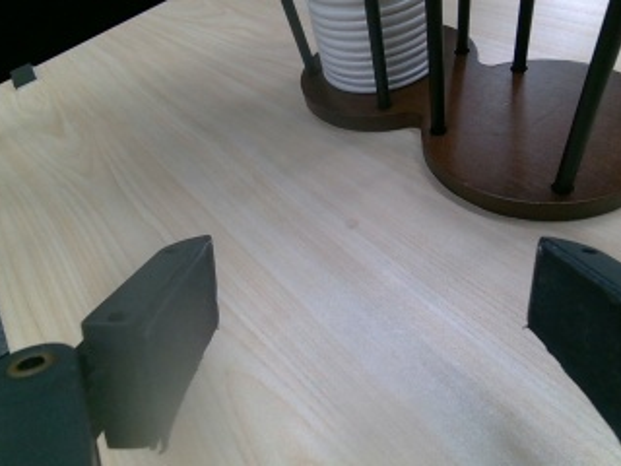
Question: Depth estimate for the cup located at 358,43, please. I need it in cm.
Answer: 20.9 cm.

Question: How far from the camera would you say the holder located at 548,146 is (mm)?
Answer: 178 mm.

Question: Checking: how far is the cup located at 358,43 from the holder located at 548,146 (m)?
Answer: 0.103 m.

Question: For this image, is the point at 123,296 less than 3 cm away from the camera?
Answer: No.

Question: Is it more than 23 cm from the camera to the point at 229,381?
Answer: No.

